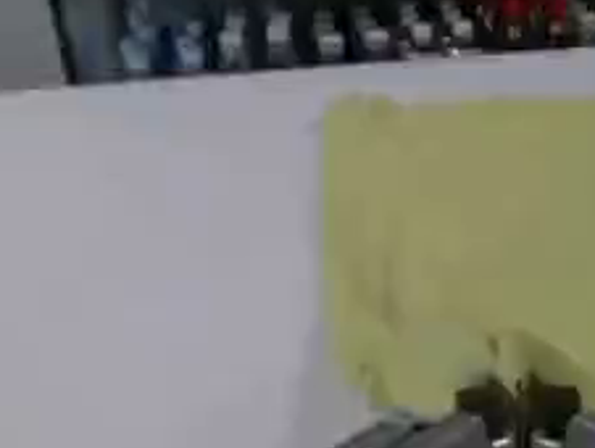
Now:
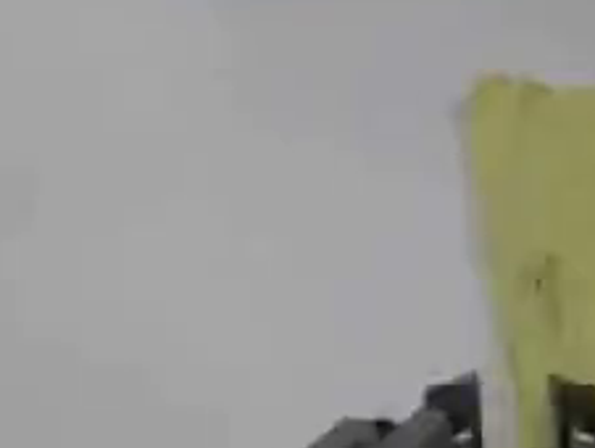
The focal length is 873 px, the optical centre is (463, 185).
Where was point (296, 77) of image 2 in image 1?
[161, 229]
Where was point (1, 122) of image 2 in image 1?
out of view
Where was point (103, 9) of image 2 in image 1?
out of view
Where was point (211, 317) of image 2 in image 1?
out of view
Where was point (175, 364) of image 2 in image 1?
out of view
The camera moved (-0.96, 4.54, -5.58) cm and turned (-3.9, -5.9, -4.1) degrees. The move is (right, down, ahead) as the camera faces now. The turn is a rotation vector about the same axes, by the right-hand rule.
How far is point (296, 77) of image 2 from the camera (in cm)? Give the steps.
Same point in image 1: (161, 229)
Lens distortion: small
With the camera's turn undone = (161, 229) rotated by (3.9, 5.9, 4.1) degrees = (258, 151)
Parallax in y = 151 − 77 = 74 px
Pixels from centre = 151 − 185 = -34 px
Depth = (focal length × move down − pixels from centre × move ahead) / parallax = (873 × 4.54 − (-34) × (-5.58)) / 74 = (3963.42 − 189.72) / 74 = 3773.7 / 74 = 51.0 cm
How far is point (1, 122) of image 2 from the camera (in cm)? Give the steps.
Same point in image 1: out of view, so can't triangulate
Depth by eye ≈ 46.1 cm
